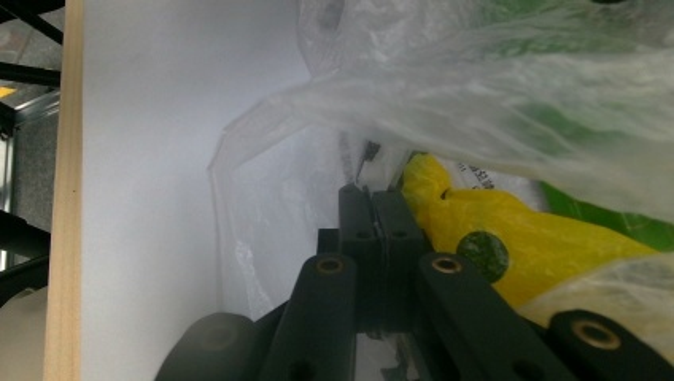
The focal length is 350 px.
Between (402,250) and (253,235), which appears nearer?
(402,250)

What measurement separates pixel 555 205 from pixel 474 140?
32mm

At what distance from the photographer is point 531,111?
0.116 meters

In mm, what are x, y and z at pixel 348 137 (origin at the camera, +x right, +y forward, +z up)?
(4, 118, 18)

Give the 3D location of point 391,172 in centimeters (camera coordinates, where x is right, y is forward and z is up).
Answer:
(1.7, 10.8, 0.6)

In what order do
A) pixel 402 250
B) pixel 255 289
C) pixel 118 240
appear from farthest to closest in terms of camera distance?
pixel 118 240 → pixel 255 289 → pixel 402 250

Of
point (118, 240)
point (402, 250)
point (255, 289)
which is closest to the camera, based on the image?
point (402, 250)

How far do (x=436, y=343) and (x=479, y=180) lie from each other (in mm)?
63

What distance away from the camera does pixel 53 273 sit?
14.8cm

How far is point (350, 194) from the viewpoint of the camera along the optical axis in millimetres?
97

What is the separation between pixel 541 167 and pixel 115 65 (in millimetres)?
197

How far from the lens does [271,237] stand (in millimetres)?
110

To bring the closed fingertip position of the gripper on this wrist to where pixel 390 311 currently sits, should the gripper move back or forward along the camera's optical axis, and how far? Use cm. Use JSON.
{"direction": "back", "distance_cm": 3.6}

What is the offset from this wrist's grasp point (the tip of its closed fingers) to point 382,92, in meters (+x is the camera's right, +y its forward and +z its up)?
(0.007, 0.009, 0.041)

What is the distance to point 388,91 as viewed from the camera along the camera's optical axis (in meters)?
0.121

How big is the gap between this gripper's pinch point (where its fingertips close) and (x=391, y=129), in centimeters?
3.0

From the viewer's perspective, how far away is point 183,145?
14.8 cm

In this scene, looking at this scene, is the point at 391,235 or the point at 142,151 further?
the point at 142,151

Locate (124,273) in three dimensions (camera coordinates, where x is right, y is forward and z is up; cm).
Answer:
(-8.1, 13.1, -3.2)

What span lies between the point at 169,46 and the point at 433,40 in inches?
5.05

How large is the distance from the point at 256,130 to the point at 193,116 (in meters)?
0.047

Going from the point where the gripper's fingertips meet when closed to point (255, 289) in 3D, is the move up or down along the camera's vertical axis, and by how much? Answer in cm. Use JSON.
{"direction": "down", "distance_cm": 2.4}

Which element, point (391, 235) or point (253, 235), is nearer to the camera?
point (391, 235)

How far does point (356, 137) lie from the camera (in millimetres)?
117

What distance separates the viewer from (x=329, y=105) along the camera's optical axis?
0.122 metres

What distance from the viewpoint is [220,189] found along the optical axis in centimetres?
12.1

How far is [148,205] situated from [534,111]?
0.488ft
